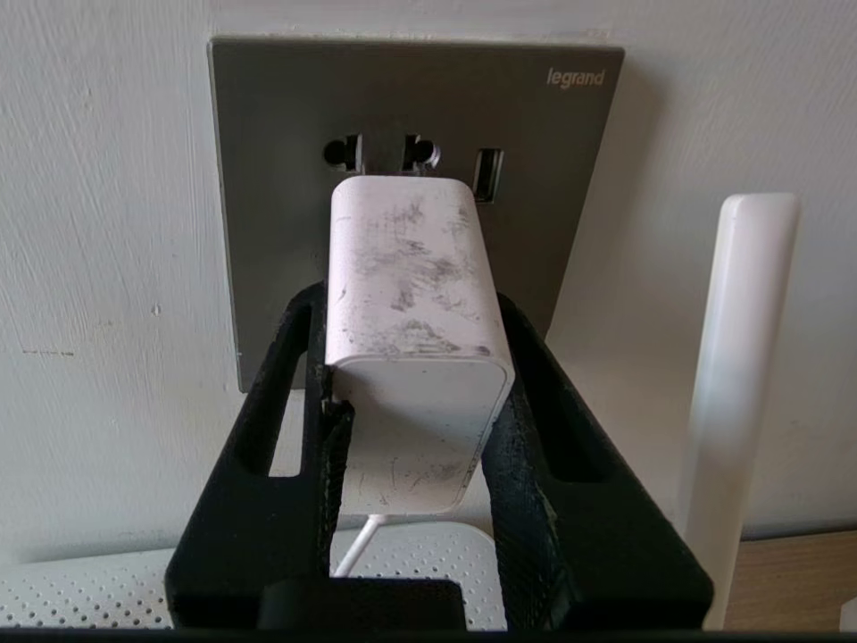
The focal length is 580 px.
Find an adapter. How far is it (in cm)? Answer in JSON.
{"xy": [409, 295], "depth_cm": 9.9}
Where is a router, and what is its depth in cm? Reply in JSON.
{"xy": [48, 593], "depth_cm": 18.8}
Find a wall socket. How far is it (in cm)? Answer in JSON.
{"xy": [279, 179], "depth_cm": 13.1}
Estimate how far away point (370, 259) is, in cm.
10.5
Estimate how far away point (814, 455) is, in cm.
23.1
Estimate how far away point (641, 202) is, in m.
0.157
